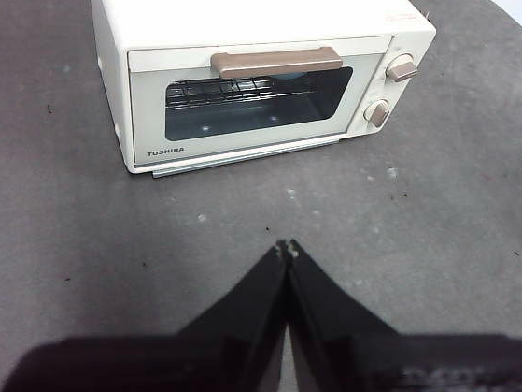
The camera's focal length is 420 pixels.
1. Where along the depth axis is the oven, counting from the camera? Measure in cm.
41.7 centimeters
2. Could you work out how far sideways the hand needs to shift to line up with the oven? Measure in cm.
left by 2.6 centimeters
